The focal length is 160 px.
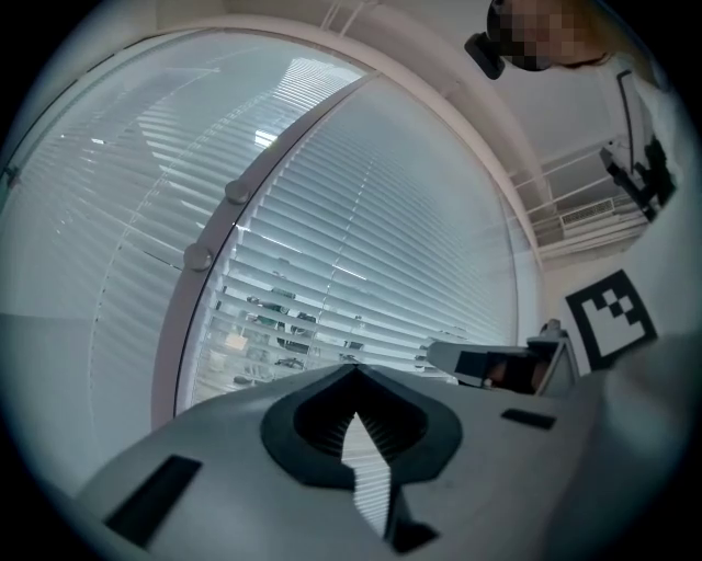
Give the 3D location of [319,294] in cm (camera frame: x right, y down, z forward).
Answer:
(-4.9, 1.9, 24.6)

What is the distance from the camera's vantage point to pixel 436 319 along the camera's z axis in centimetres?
34.9

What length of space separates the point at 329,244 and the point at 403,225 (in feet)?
0.58

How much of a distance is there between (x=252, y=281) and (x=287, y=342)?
99 mm

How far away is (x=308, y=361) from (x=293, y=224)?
211 mm

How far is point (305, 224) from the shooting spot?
0.25 meters

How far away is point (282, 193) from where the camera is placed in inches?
9.49

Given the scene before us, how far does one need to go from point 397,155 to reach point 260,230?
413 mm

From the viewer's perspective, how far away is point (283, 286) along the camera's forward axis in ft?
0.74

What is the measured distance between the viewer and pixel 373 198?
318 millimetres

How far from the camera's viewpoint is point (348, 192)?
29.4cm

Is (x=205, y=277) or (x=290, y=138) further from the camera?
(x=290, y=138)

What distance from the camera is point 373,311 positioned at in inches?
10.98

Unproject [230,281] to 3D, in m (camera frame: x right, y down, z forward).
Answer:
(-0.164, -0.001, 0.195)

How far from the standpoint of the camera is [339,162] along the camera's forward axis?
0.976ft

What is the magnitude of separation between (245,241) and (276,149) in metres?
0.17

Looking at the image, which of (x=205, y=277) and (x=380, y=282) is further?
(x=380, y=282)

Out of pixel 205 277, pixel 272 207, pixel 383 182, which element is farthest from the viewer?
pixel 383 182

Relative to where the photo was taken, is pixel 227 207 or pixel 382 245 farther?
pixel 382 245

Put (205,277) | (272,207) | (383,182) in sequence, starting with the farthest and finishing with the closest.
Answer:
(383,182) → (272,207) → (205,277)

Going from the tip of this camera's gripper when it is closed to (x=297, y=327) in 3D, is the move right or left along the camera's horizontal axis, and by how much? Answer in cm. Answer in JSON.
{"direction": "left", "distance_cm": 8.6}

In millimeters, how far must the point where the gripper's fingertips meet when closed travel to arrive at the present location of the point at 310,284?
158

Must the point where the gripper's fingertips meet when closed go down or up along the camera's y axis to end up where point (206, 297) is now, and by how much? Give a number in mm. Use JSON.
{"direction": "up", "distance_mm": 33}

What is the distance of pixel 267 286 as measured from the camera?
0.22m

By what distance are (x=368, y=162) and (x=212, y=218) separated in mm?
331

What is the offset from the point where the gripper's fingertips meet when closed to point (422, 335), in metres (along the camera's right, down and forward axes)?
(0.141, 0.062, 0.215)

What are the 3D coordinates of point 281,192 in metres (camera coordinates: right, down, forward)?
(-0.116, -0.147, 0.240)
